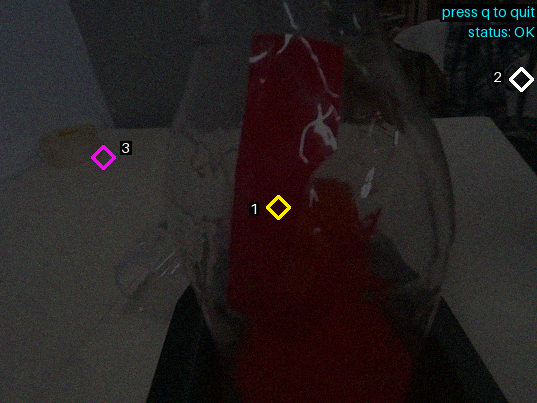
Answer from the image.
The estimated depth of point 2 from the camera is 991 millimetres.
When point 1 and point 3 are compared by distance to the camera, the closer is point 1.
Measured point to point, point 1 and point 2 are 1244 millimetres apart.
